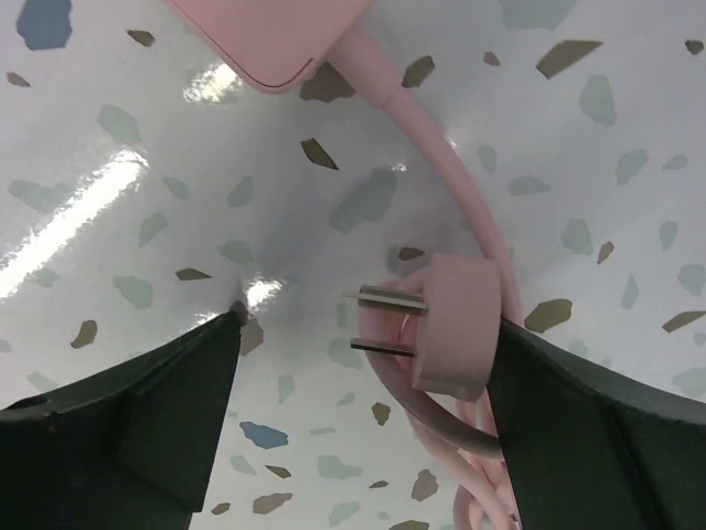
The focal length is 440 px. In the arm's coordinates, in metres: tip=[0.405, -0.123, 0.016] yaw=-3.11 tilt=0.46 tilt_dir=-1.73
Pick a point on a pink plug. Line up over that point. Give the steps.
Pink plug: pixel (447, 326)
Where the gripper would land: (357, 323)
Error right in the picture ≈ 0.021 m
Error up in the picture ≈ 0.019 m
Picture right, in the arm's axes = (cos(yaw), sin(yaw)) = (cos(-3.11), sin(-3.11)) = (-1.000, -0.032)
Picture up, in the arm's axes = (-sin(yaw), cos(yaw)) = (0.032, -1.000)
Move = error right × picture right + error up × picture up = 0.021 × (-1.000, -0.032) + 0.019 × (0.032, -1.000) = (-0.020, -0.020) m
Target = tip + move = (0.405, -0.123) + (-0.020, -0.020) = (0.385, -0.143) m
Length of the move = √((-0.020)² + (-0.020)²) = 0.028 m
Already lined up (within 0.02 m)? 0.028 ≥ 0.02, so no
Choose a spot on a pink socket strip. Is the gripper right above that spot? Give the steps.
Pink socket strip: pixel (276, 40)
Where the gripper would land: (357, 323)
Error right in the picture ≈ -0.018 m
Error up in the picture ≈ 0.086 m
Picture right, in the arm's axes = (cos(yaw), sin(yaw)) = (cos(-3.11), sin(-3.11)) = (-1.000, -0.032)
Picture up, in the arm's axes = (-sin(yaw), cos(yaw)) = (0.032, -1.000)
Move = error right × picture right + error up × picture up = -0.018 × (-1.000, -0.032) + 0.086 × (0.032, -1.000) = (0.021, -0.085) m
Target = tip + move = (0.405, -0.123) + (0.021, -0.085) = (0.426, -0.208) m
Length of the move = √(0.021² + (-0.085)²) = 0.088 m
Lined up (within 0.02 m)? 0.088 ≥ 0.02, so no
